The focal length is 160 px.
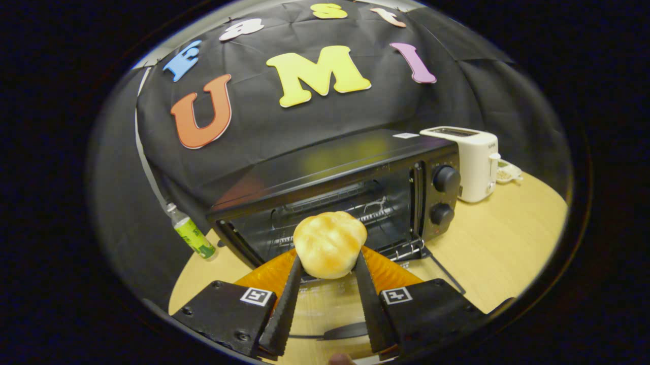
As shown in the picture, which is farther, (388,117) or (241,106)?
(388,117)

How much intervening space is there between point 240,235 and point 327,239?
13.2cm

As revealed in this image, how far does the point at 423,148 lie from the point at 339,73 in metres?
0.51

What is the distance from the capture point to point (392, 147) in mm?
187

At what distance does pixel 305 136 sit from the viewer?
49.3 cm

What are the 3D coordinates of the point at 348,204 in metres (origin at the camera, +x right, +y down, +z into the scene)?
(0.041, 0.049, 0.361)

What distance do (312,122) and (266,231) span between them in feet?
1.30

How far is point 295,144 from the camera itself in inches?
19.48

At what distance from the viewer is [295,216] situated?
14.11 inches

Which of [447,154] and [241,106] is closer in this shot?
[447,154]

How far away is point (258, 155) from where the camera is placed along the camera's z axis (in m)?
0.49

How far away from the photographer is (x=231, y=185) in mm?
497

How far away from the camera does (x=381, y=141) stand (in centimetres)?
23.4

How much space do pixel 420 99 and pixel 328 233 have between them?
695 millimetres

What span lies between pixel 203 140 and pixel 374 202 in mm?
601

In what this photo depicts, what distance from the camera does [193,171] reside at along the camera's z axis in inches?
17.74

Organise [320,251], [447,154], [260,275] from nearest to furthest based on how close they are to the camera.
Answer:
[260,275] < [320,251] < [447,154]

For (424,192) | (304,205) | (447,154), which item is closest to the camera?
(447,154)

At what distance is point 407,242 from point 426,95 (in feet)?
2.22

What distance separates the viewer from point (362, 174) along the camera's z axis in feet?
0.49

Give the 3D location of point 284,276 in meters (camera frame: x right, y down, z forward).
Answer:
(-0.031, 0.071, 0.091)

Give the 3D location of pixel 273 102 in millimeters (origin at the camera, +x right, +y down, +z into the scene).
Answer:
(-184, -314, 451)

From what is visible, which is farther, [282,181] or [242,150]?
[242,150]
